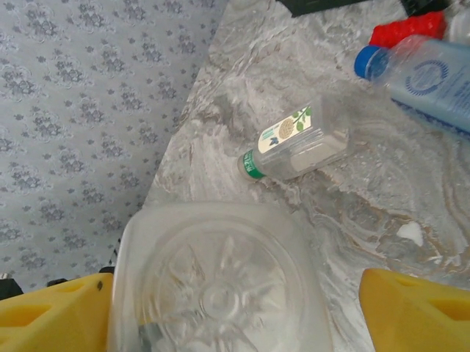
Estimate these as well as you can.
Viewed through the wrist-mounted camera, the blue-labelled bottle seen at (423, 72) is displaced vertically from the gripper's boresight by 0.05 meters up.
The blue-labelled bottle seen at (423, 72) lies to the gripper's right.
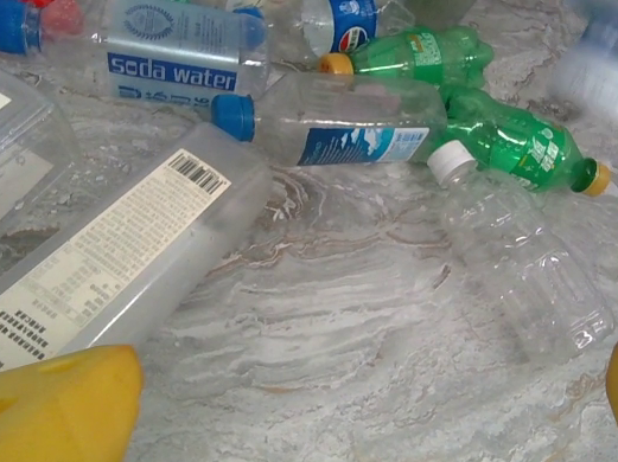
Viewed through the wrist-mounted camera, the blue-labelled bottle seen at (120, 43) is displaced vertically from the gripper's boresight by 0.04 meters up.
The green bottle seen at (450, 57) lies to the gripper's right.
